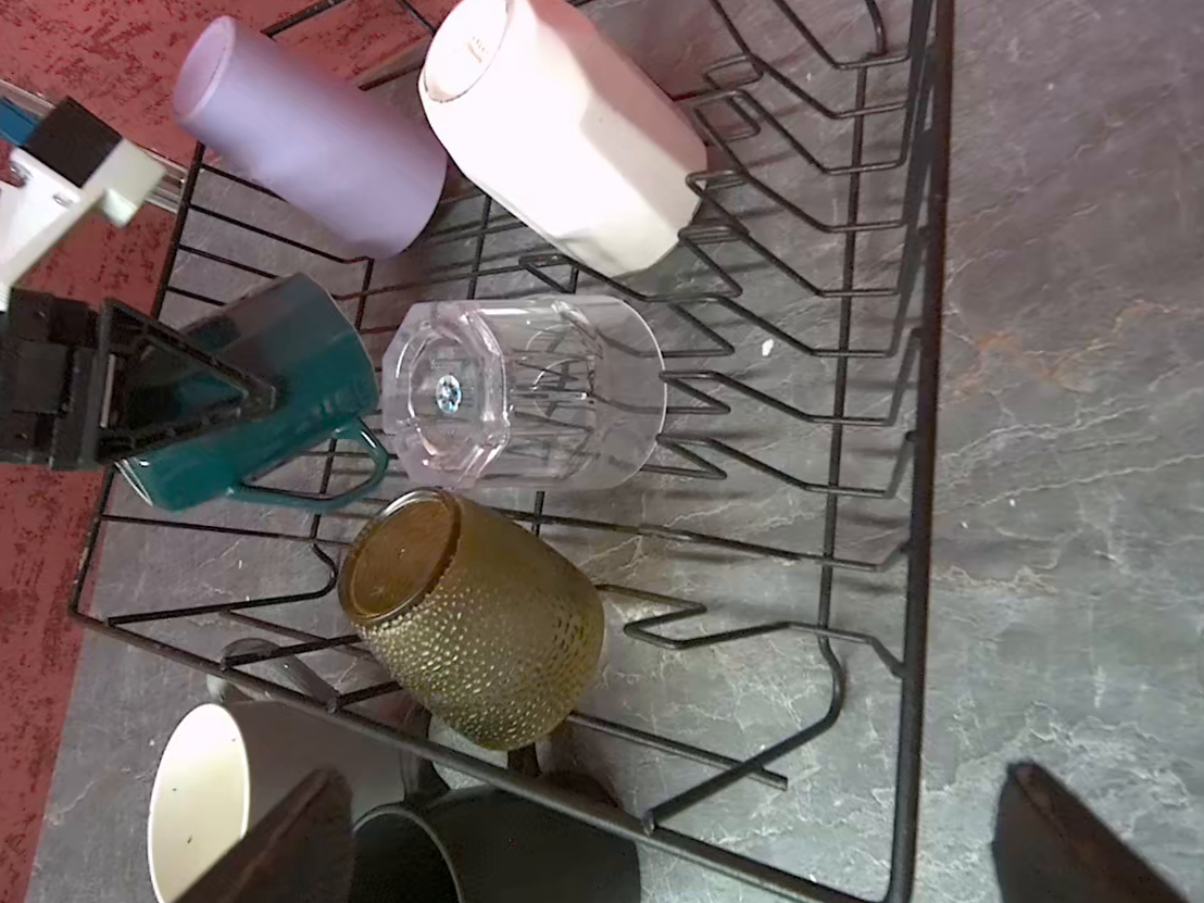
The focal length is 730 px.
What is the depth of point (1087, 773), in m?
0.24
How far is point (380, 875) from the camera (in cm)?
28.8
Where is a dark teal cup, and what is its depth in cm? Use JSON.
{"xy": [297, 392], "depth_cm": 36.5}
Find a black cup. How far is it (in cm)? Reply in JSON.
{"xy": [503, 902], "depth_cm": 25.0}
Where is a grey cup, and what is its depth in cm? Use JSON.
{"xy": [200, 787], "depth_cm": 35.1}
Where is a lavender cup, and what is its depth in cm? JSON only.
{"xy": [309, 140], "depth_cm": 40.2}
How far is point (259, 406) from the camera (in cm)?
34.7
